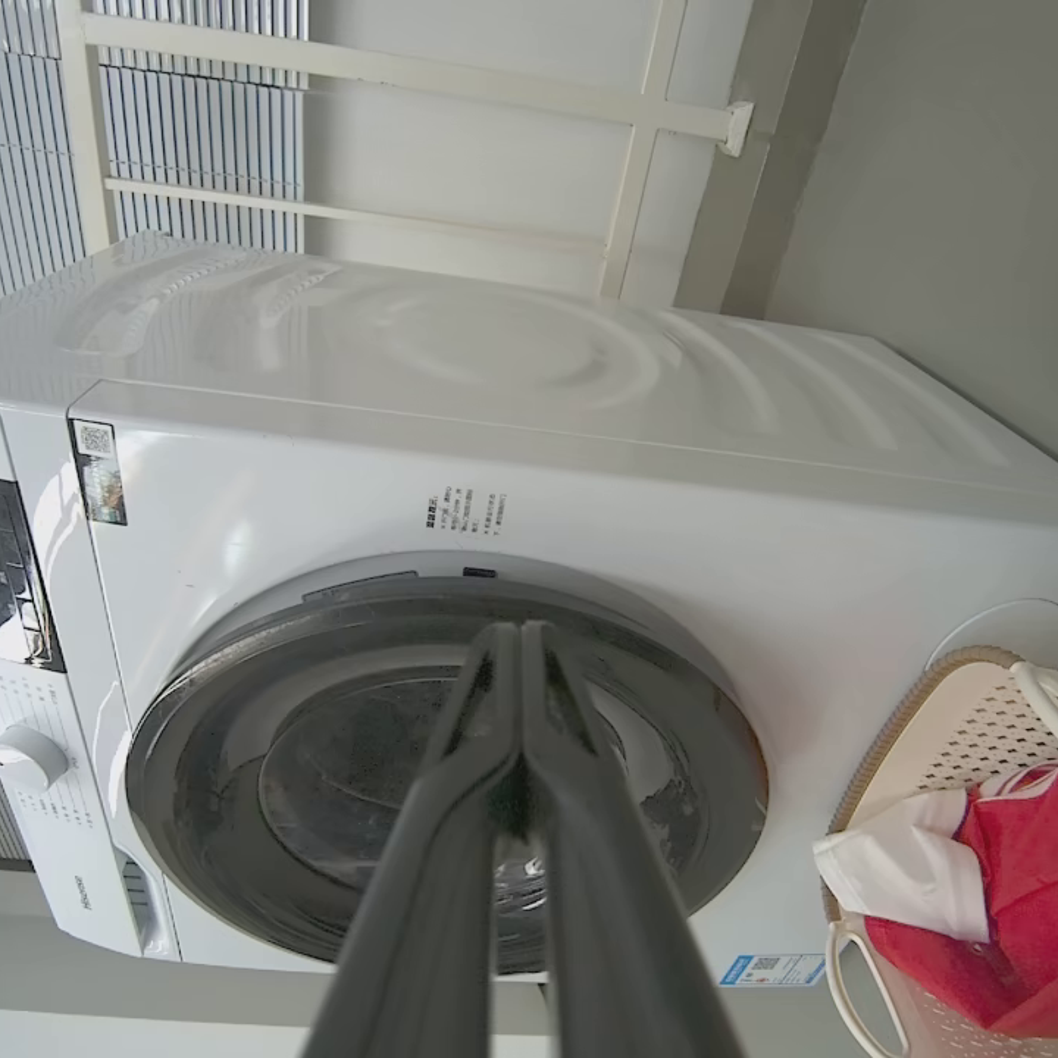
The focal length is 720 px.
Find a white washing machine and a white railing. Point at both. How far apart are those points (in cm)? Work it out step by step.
White washing machine: pixel (266, 465), depth ≈ 42.3 cm
White railing: pixel (645, 108), depth ≈ 107.6 cm
Difference across the image ≈ 70.8 cm
Depth difference = 107.6 − 42.3 = 65.3 cm
Straight-line distance = √(difference across the image² + depth difference²) = √(70.8² + 65.3²) = 96.3 cm
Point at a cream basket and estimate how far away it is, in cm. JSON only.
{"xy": [998, 714], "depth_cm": 49.0}
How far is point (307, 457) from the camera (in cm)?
42.1
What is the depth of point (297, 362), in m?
0.51
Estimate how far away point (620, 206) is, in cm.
114.3
